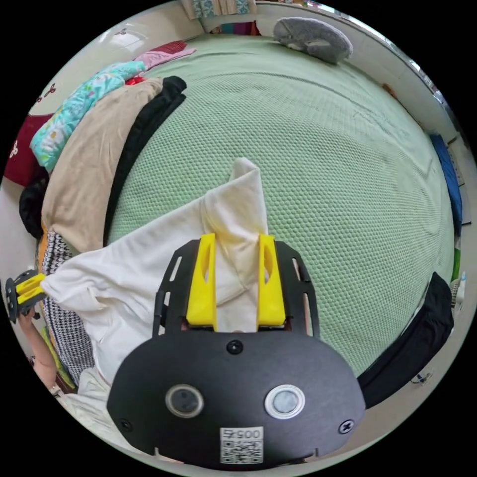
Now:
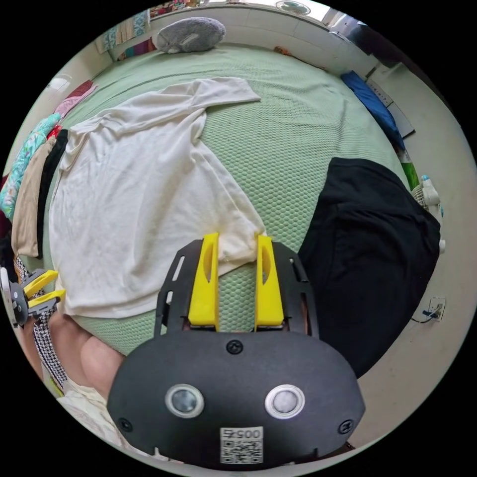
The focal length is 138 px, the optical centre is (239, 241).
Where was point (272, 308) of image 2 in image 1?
moved
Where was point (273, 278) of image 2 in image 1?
moved
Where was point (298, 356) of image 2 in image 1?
on the gripper
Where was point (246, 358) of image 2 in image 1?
on the gripper
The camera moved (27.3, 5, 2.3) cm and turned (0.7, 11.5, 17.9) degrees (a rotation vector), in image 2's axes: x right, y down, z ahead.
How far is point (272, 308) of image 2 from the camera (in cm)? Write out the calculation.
In image 1: it moved, so can't triangulate
Depth by eye ≈ 6.5 cm
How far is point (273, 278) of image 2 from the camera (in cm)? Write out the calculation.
In image 1: it moved, so can't triangulate
Depth by eye ≈ 8.0 cm
